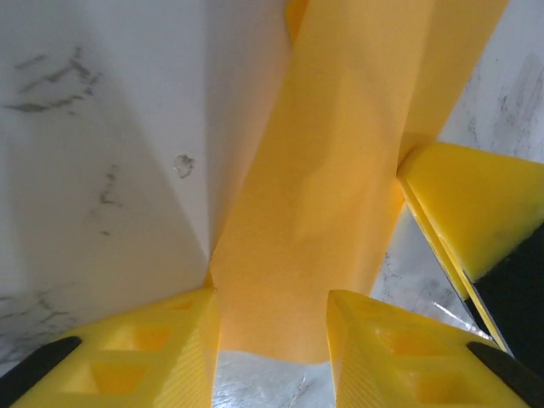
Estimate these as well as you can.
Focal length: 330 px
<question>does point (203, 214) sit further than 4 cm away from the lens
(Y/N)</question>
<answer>Y</answer>
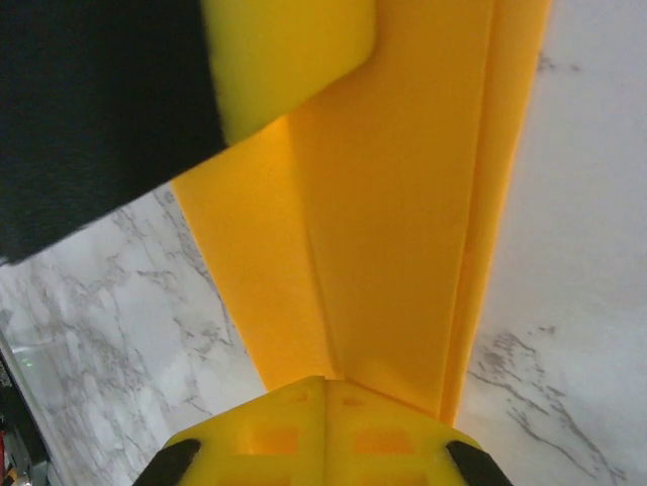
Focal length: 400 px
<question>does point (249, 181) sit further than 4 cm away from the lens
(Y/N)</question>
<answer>Y</answer>
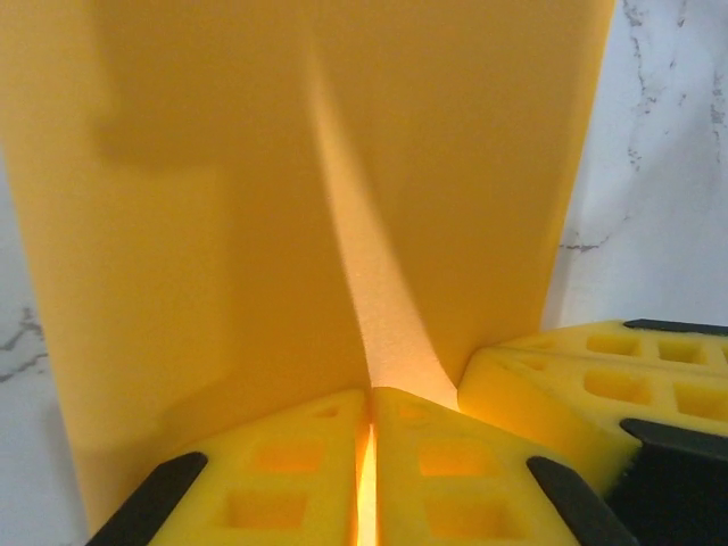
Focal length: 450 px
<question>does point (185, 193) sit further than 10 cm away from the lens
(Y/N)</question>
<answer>N</answer>
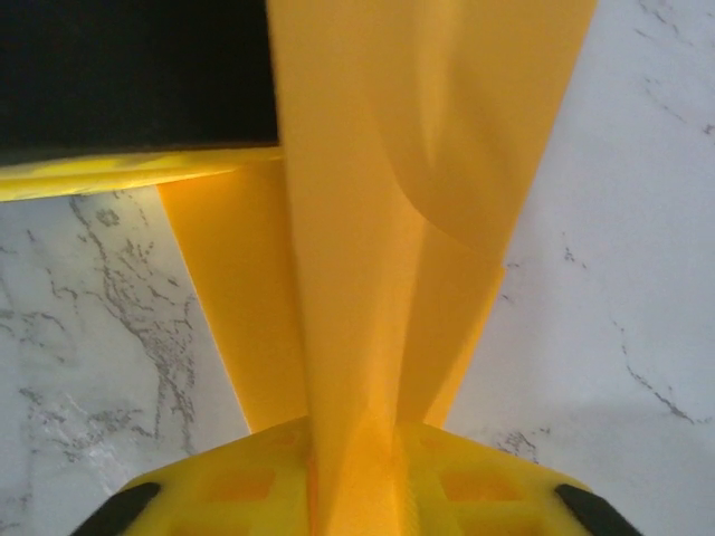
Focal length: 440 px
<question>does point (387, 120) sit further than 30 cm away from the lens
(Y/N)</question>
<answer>N</answer>
